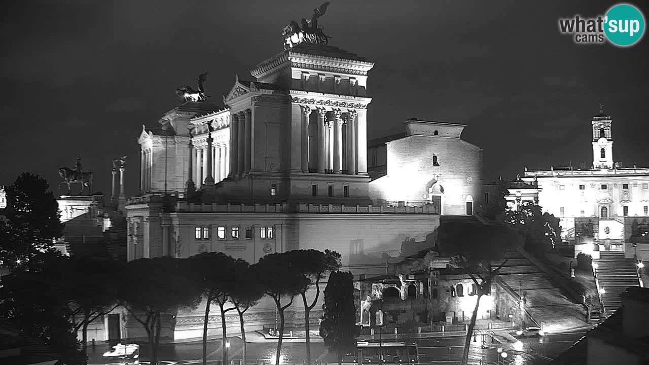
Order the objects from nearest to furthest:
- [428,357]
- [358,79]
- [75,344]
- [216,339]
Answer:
1. [75,344]
2. [428,357]
3. [216,339]
4. [358,79]

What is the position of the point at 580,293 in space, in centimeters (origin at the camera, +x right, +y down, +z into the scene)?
(2561, 1107, 6700)

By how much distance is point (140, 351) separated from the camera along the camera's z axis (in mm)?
54438

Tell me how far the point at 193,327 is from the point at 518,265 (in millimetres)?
34266

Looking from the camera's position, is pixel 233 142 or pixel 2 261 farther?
pixel 233 142

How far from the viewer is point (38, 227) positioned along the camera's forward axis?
60938mm

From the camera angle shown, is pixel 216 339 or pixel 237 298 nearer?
pixel 237 298

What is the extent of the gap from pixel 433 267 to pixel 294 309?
1479 cm

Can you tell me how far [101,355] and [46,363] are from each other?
36761 millimetres

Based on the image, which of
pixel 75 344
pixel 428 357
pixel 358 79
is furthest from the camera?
pixel 358 79

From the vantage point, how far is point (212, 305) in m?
61.7

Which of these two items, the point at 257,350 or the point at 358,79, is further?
the point at 358,79

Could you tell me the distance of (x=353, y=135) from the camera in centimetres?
7750

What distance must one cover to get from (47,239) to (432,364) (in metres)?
36.4

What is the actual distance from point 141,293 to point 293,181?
3058 centimetres

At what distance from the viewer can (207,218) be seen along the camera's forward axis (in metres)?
63.7

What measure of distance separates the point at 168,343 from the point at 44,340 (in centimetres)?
2072

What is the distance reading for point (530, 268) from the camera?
70.8 meters

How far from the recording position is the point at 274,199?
72.6 meters

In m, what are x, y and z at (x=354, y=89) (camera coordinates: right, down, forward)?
(3.49, -10.75, 77.50)

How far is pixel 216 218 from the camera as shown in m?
64.0

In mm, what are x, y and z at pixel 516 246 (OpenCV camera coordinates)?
(21034, 7030, 73500)

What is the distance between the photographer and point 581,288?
67875mm
